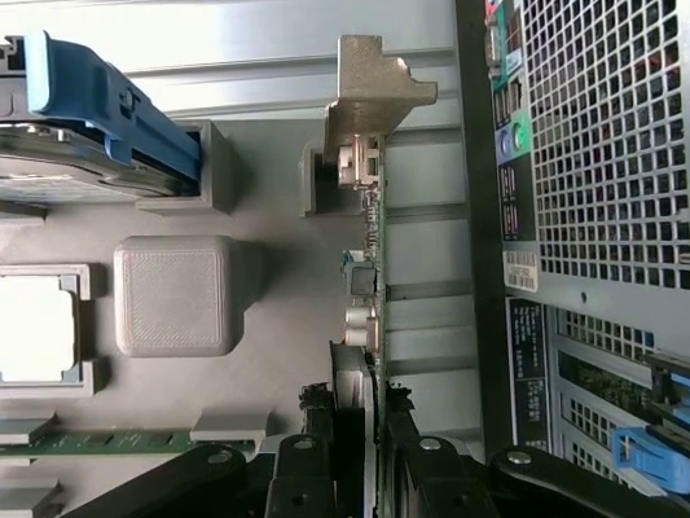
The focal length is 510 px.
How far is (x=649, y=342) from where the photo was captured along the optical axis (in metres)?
0.150

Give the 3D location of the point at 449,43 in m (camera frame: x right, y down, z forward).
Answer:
(0.054, -0.111, 0.263)

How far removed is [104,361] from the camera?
255mm

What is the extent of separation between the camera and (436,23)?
263 millimetres

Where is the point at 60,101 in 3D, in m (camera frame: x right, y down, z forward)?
(-0.057, -0.031, 0.099)

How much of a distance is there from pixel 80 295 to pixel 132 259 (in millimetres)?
149

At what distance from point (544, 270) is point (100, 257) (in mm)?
210

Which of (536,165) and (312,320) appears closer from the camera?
(536,165)

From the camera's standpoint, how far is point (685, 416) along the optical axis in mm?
127

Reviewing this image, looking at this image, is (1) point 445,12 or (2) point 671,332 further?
(1) point 445,12

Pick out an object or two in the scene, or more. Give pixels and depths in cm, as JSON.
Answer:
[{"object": "gpu", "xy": [365, 280], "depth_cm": 14.7}]

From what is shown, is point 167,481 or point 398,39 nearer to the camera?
point 167,481

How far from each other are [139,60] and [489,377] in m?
0.241

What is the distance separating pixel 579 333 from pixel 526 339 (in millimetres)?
33

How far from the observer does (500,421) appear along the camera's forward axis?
0.840 feet

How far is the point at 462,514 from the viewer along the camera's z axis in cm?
8.1

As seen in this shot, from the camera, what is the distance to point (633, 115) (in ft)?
0.474

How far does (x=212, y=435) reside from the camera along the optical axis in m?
0.234
